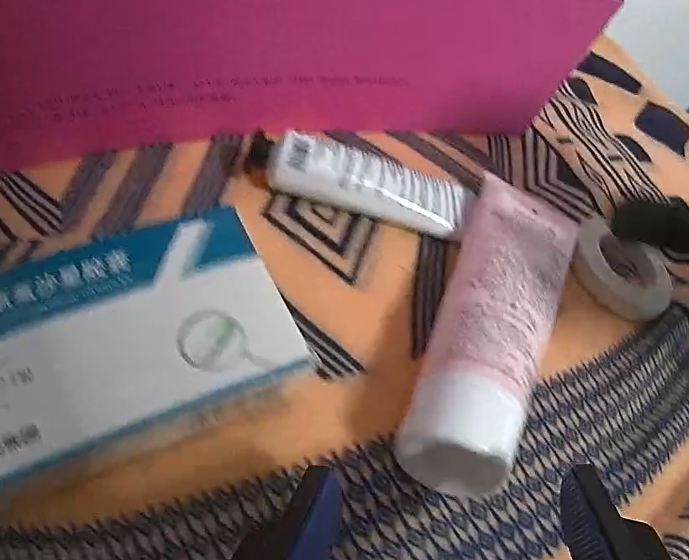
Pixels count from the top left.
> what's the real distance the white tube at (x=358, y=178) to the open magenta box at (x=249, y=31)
7 centimeters
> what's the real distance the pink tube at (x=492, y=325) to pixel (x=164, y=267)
10 centimeters
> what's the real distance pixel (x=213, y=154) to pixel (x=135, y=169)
3 centimeters
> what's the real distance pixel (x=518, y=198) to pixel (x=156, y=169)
15 centimeters
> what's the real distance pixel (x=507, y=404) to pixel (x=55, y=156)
20 centimeters
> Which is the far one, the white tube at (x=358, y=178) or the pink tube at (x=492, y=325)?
the white tube
